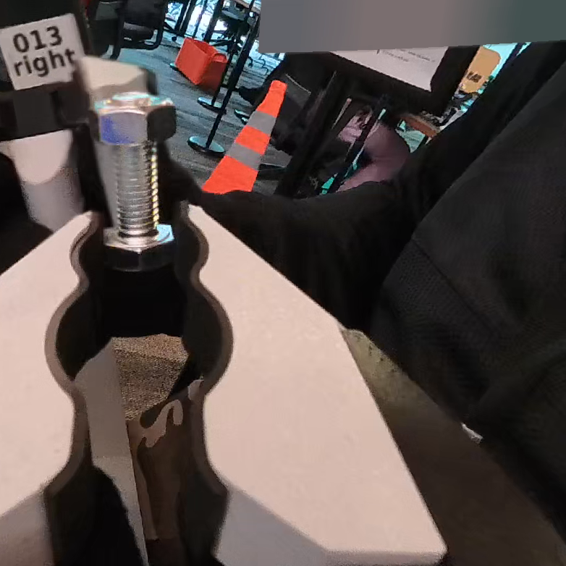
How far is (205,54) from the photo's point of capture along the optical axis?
471.7cm

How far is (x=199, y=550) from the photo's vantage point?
320mm

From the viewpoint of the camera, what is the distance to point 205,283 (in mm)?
105

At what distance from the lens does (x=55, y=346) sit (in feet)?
0.280

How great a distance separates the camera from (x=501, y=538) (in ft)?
0.237

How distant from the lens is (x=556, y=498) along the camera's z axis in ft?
0.772

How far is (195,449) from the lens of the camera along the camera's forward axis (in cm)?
7.4

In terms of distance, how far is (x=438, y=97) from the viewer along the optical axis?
1.883 ft

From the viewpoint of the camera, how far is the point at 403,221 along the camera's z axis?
0.430 metres
